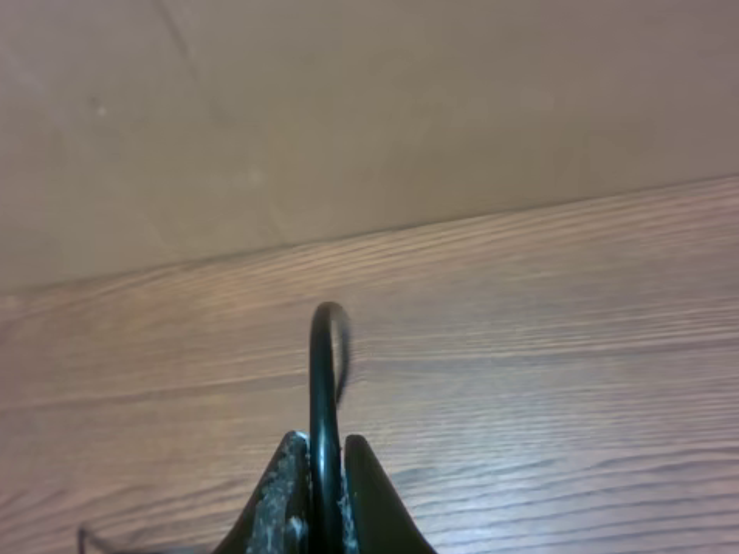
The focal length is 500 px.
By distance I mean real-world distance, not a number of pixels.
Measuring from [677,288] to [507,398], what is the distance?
0.183 metres

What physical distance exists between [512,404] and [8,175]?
527 millimetres

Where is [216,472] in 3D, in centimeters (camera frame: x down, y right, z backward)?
(18.0, -14.1, -45.3)

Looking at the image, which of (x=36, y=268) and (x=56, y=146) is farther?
(x=36, y=268)

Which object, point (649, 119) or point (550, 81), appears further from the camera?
point (649, 119)

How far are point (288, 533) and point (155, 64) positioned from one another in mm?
419

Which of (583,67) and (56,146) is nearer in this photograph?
(583,67)

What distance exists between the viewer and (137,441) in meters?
0.486

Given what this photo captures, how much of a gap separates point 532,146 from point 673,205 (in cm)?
15.9

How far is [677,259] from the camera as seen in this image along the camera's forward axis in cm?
47.7

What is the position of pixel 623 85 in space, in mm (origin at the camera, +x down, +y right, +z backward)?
(-158, 209, -425)

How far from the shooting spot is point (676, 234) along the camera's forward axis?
0.491 meters

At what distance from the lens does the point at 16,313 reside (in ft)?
2.031

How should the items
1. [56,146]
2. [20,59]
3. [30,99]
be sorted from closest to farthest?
[20,59], [30,99], [56,146]

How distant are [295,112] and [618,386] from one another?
0.357 metres

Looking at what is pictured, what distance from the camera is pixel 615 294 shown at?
1.541ft

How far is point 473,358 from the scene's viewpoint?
46.4 centimetres

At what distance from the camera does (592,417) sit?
16.42 inches

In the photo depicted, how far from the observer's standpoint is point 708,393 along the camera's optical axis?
40.9cm

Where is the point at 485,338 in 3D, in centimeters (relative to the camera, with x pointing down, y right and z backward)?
(5.6, 10.6, -47.2)

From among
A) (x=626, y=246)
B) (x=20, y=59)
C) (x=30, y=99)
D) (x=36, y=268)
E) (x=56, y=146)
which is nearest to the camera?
(x=20, y=59)

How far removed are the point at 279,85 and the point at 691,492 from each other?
441mm

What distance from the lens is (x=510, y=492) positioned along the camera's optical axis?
39.8 cm
